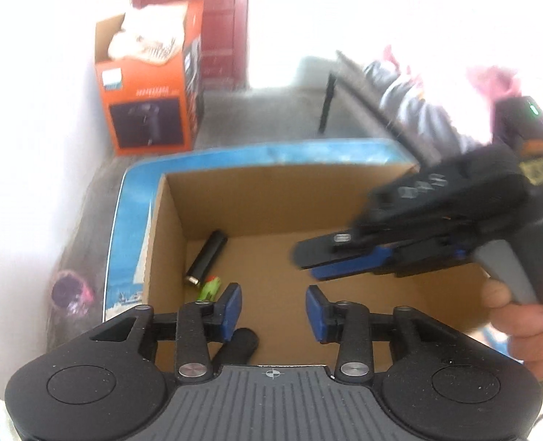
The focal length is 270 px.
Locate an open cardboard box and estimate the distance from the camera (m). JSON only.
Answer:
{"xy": [164, 242], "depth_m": 0.237}

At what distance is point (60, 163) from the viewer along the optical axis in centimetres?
80.0

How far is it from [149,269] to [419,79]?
92.8 centimetres

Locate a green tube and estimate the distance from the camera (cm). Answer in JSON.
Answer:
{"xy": [210, 289], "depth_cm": 27.9}

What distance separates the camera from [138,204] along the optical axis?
1.264ft

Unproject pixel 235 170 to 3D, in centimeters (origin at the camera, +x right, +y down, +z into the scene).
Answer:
(-3.8, -5.2, 28.0)

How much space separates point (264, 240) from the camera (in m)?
0.350

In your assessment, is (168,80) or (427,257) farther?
(168,80)

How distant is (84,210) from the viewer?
973mm

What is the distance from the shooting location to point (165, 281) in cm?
21.9

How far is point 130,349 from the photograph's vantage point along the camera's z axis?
0.065 metres

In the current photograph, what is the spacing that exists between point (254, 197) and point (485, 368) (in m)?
0.280

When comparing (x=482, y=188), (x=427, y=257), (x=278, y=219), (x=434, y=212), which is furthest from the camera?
(x=278, y=219)

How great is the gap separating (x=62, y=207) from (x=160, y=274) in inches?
36.92

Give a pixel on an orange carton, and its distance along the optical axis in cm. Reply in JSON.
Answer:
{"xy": [146, 96], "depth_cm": 101.3}

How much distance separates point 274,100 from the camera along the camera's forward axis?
1.715 meters

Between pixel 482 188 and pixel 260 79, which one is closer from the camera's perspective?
pixel 482 188

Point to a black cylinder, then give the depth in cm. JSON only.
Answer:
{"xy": [208, 258], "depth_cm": 30.5}

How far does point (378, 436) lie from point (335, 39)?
209.8 cm

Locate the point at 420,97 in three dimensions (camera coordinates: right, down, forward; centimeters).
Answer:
(42.5, -35.3, 64.4)

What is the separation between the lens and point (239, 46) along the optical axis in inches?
62.03
